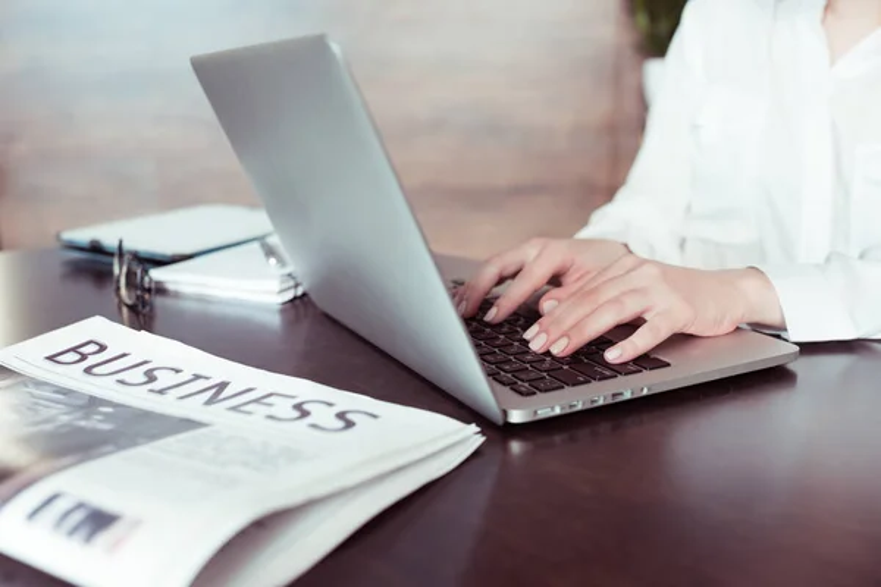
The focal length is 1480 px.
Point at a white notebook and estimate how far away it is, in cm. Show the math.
Pixel: (231, 276)
Edges: (150, 273), (295, 279)
Apparent span = √((295 - 150)² + (279 - 273)²) = 145 px
True span ≈ 13.0 cm
Depth = focal length · true span / apparent span = 1480 · 13.0 / 145 = 132.7 cm
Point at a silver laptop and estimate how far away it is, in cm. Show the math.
Pixel: (395, 260)
Edges: (193, 66), (620, 401)
Apparent span = √((620 - 193)² + (401 - 66)²) = 543 px
True span ≈ 36.7 cm
Depth = focal length · true span / apparent span = 1480 · 36.7 / 543 = 100.0 cm
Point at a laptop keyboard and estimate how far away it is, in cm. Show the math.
Pixel: (544, 367)
Edges: (475, 344), (668, 366)
Apparent span = √((668 - 475)² + (366 - 344)²) = 194 px
True span ≈ 13.5 cm
Depth = focal length · true span / apparent span = 1480 · 13.5 / 194 = 103.0 cm
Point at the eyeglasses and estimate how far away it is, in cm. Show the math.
Pixel: (131, 281)
Edges: (119, 241), (143, 310)
Apparent span = √((143 - 119)² + (310 - 241)²) = 73 px
True span ≈ 6.3 cm
Depth = focal length · true span / apparent span = 1480 · 6.3 / 73 = 127.7 cm
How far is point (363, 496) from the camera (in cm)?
81.9
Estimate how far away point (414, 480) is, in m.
0.84
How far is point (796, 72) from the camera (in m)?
1.58
